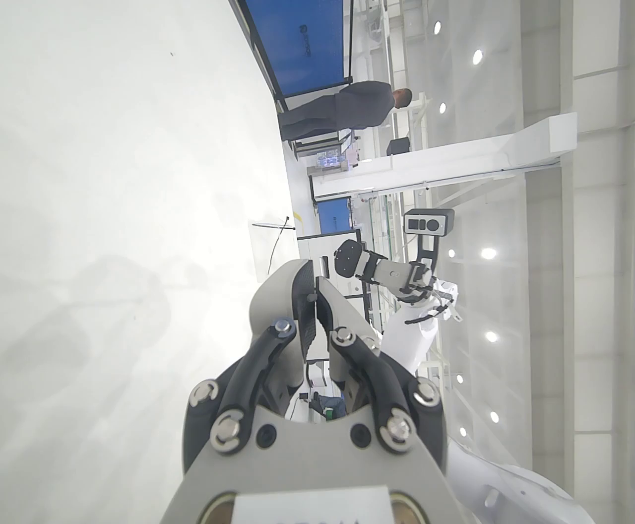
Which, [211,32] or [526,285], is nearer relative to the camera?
[211,32]

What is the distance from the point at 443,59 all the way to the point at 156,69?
4.504 metres

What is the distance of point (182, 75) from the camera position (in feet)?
0.717

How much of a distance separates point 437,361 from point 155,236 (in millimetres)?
4875

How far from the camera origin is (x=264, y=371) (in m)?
0.079

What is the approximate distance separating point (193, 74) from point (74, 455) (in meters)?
0.329

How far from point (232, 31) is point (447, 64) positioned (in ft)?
13.715

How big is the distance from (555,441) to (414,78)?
5.234 meters

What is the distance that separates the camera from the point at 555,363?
2.400 m

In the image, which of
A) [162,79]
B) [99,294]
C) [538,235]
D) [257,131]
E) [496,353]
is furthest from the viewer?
[496,353]

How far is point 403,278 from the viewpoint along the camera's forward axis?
319 mm

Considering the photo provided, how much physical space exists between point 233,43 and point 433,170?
273.1 centimetres

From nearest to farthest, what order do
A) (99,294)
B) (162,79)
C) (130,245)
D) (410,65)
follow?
(99,294), (130,245), (162,79), (410,65)

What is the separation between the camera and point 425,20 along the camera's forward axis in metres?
3.239

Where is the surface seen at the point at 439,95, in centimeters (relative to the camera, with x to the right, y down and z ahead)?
(186.2, -261.4, 323.1)

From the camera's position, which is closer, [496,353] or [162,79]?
[162,79]

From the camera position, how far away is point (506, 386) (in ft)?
9.572

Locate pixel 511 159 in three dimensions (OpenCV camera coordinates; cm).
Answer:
(199.5, -116.1, 221.2)

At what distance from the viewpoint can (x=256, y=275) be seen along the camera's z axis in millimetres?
353

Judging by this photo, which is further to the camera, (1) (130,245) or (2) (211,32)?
(2) (211,32)

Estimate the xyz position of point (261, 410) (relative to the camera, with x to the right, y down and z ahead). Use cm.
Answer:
(-1.5, 4.1, 6.9)

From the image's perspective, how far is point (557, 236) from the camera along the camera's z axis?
2246mm

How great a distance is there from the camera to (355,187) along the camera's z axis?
2862mm
